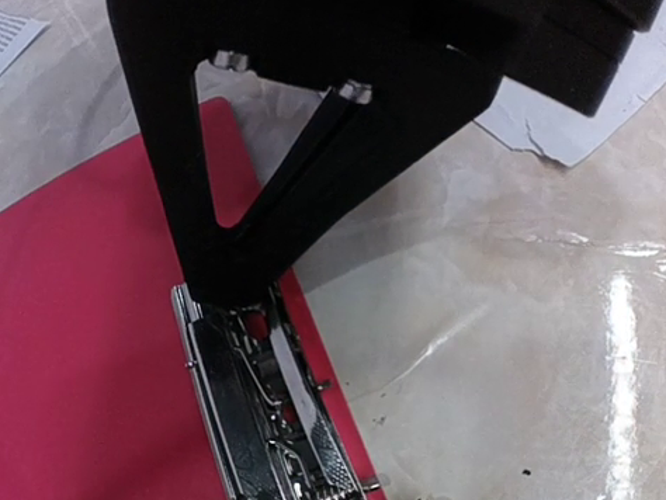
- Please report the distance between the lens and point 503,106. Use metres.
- ~0.145 metres
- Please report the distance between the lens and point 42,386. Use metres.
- ~0.122 metres
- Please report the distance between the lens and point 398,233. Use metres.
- ~0.130 metres
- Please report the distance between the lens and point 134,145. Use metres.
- ~0.165 metres
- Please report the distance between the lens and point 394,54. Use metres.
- ~0.070 metres
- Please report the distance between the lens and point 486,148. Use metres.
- ~0.139 metres
